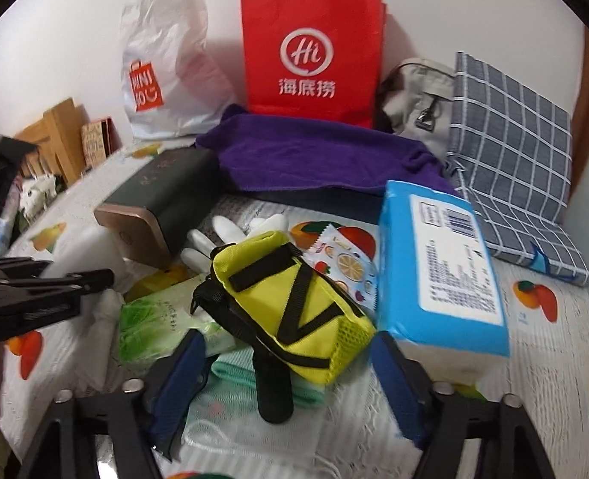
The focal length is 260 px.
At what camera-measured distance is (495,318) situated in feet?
0.401

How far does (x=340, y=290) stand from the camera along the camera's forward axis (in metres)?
0.176

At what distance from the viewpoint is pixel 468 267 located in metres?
0.151

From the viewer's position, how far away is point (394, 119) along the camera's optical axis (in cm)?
39.7

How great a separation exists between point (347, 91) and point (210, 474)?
0.487 m

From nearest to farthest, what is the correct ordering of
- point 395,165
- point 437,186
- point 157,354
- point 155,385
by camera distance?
point 155,385 → point 157,354 → point 437,186 → point 395,165

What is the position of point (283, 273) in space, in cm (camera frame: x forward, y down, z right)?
(17.5, 2.2, -0.8)

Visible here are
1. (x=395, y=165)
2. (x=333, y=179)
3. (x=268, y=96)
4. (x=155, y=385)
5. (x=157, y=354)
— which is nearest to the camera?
(x=155, y=385)

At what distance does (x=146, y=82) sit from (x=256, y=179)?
0.319 meters

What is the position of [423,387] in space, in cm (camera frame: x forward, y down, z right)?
(6.6, 4.5, 4.1)

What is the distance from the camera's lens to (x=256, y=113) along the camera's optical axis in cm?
45.3

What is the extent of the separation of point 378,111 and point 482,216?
0.261 meters

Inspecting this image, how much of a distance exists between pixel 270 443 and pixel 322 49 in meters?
0.480

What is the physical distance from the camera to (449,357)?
119mm

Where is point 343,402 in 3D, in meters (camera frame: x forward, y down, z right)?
(0.142, 0.102, 0.032)

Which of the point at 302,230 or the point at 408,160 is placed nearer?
the point at 302,230

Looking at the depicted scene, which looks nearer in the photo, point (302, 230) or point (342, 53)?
point (302, 230)

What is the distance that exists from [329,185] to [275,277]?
0.116m

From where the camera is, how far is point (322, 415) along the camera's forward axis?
135mm

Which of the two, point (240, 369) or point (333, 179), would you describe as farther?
point (333, 179)

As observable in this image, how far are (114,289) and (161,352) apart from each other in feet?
0.331

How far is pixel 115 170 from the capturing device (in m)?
0.382

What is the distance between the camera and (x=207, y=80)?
0.391 metres
